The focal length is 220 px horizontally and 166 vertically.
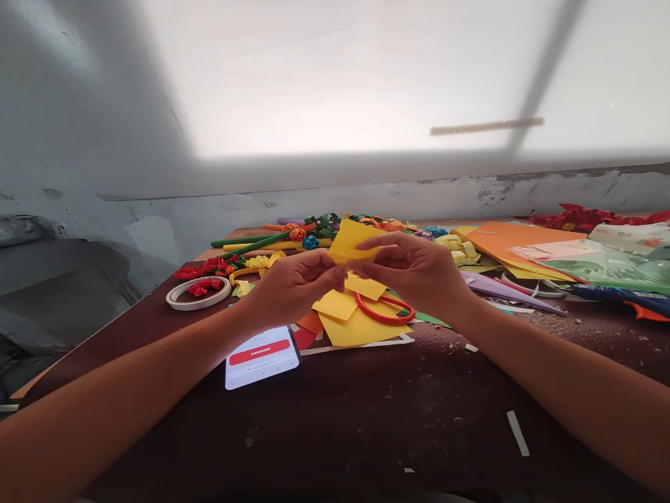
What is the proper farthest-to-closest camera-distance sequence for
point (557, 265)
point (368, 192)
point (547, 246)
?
point (368, 192) > point (547, 246) > point (557, 265)

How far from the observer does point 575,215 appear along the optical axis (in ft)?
1.886

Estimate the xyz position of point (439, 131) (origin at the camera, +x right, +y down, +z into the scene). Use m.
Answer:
(0.282, -0.429, 0.583)

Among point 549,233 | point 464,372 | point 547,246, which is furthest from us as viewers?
point 549,233

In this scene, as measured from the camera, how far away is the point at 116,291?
0.812 m

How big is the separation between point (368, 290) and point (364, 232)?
0.491 ft

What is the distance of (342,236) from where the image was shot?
0.221 m

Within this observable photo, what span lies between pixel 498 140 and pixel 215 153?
786 millimetres

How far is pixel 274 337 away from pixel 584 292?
16.28 inches

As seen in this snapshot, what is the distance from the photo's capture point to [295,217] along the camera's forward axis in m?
0.727

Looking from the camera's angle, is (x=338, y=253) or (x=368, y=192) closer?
(x=338, y=253)

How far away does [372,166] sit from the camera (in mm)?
656

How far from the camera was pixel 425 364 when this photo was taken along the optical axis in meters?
0.224

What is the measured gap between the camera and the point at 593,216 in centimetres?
55.5

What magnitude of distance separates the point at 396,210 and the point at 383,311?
0.560 metres

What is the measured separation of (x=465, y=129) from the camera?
1.897ft

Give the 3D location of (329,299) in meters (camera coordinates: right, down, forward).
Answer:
(-0.007, 0.089, 0.308)

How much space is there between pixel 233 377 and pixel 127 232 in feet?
2.853

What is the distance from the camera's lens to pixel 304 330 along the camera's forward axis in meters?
0.275

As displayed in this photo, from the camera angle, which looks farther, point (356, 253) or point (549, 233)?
point (549, 233)

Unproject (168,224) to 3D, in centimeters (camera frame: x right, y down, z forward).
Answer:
(-56.3, -11.9, 75.0)

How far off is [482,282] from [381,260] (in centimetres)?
20.5

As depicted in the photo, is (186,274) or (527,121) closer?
(186,274)
